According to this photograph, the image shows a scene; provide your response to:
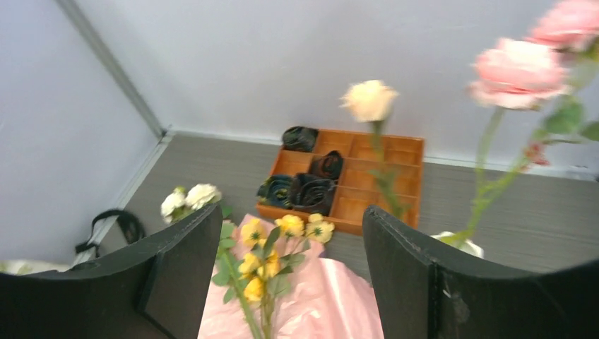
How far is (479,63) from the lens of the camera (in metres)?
0.27

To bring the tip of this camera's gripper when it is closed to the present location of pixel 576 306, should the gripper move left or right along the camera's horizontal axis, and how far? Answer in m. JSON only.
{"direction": "right", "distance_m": 0.040}

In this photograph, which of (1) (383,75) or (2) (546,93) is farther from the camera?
(1) (383,75)

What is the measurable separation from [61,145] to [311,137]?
2.001 ft

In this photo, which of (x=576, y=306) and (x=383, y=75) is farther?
(x=383, y=75)

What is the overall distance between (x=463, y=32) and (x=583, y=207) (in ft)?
1.44

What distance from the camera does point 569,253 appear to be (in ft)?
1.85

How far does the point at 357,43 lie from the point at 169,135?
2.213 ft

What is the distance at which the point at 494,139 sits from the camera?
26.45 inches

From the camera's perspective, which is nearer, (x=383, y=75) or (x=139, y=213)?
(x=383, y=75)

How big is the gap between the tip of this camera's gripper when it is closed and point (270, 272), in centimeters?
48.6

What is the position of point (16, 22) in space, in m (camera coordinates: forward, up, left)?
(0.618, 0.308, 0.569)

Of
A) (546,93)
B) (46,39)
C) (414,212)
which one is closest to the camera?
(546,93)

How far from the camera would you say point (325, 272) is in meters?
0.52

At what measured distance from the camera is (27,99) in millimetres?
654

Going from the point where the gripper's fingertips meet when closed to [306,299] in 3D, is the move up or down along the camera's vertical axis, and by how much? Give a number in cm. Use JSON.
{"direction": "down", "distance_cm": 22.8}

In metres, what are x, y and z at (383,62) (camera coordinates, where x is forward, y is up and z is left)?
(0.608, 0.222, -0.174)

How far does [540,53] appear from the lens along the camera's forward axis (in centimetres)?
24.9

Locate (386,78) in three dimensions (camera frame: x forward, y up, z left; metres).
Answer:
(0.635, 0.197, -0.189)

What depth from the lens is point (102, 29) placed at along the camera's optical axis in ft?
2.46

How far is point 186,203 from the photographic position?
2.331 ft

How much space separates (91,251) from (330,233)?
2.002 feet

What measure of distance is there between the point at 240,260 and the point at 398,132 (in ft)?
1.54

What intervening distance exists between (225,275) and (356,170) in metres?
0.38

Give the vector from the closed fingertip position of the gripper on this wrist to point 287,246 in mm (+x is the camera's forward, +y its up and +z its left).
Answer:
(482, -134, 14)

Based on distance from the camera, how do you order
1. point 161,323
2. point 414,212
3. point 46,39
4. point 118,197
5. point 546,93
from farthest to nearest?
1. point 118,197
2. point 46,39
3. point 414,212
4. point 546,93
5. point 161,323

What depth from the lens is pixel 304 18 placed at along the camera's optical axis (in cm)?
58.3
